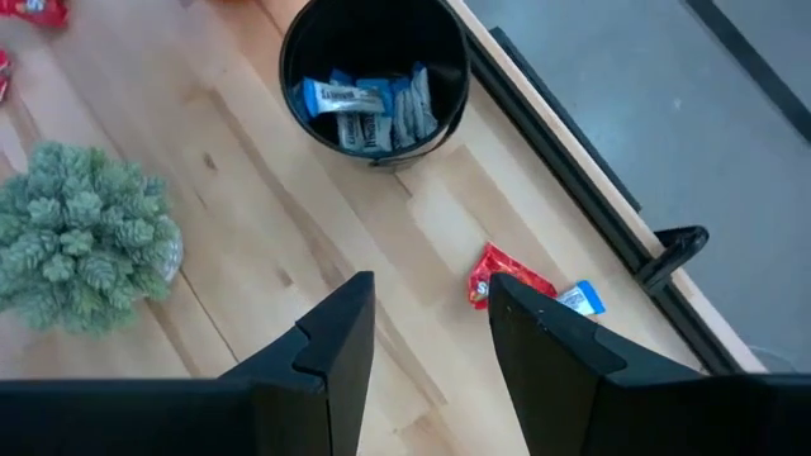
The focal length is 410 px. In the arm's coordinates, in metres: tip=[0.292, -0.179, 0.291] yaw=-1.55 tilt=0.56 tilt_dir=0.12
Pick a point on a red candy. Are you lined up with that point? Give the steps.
Red candy: at (479, 285)
Spot straight below the gripper: (433, 304)
Error right in the image ~ 0.042 m
Error up in the image ~ 0.017 m
Image right, in the arm's axes = (cos(yaw), sin(yaw)) = (cos(-1.55), sin(-1.55)) = (0.021, -1.000)
Image up, in the arm's axes = (-sin(yaw), cos(yaw)) = (1.000, 0.021)
Move = error right * image right + error up * image up = 0.042 * (0.021, -1.000) + 0.017 * (1.000, 0.021) = (0.018, -0.042) m
Target = tip + move = (0.292, -0.179) + (0.018, -0.042) = (0.310, -0.221) m
Distance to move = sqrt(0.018**2 + (-0.042)**2) = 0.046 m
Lined up (within 0.02 m)? 0.046 >= 0.02, so no
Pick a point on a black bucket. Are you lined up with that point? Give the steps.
Black bucket: at (364, 37)
Spot straight below the gripper: (433, 304)
Error right in the image ~ -0.062 m
Error up in the image ~ 0.240 m
Image right, in the arm's axes = (cos(yaw), sin(yaw)) = (cos(-1.55), sin(-1.55)) = (0.021, -1.000)
Image up, in the arm's axes = (-sin(yaw), cos(yaw)) = (1.000, 0.021)
Move = error right * image right + error up * image up = -0.062 * (0.021, -1.000) + 0.240 * (1.000, 0.021) = (0.239, 0.067) m
Target = tip + move = (0.292, -0.179) + (0.239, 0.067) = (0.531, -0.112) m
Distance to move = sqrt(0.239**2 + 0.067**2) = 0.248 m
Lined up (within 0.02 m)? 0.248 >= 0.02, so no
